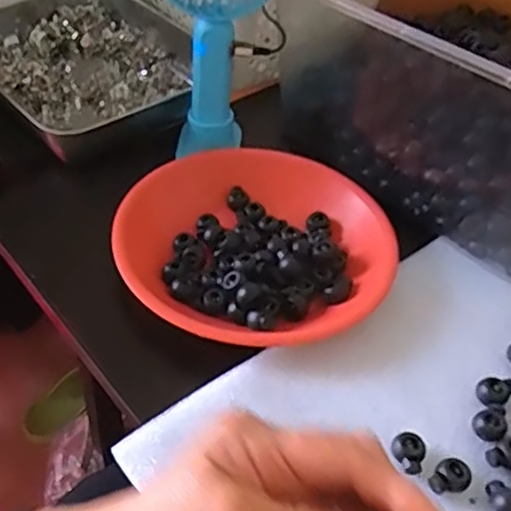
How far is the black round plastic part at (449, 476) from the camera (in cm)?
34.4
